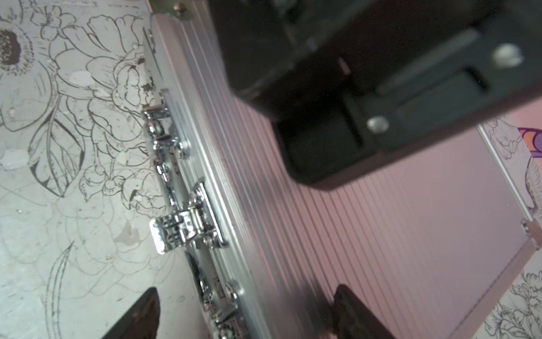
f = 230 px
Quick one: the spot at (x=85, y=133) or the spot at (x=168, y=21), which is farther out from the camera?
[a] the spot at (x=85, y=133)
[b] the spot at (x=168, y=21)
a
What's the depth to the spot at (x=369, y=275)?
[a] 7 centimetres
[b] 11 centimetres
b
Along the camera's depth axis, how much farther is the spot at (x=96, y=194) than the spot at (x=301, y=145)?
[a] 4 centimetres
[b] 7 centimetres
b
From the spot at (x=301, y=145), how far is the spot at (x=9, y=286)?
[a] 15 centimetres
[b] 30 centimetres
a
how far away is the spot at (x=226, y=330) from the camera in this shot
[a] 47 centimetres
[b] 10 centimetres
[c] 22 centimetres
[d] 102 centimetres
b
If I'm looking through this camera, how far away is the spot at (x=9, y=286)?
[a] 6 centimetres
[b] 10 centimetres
b
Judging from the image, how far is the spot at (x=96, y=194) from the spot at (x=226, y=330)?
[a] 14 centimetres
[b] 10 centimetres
b
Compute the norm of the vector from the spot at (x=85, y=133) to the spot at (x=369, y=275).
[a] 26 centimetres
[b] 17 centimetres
b
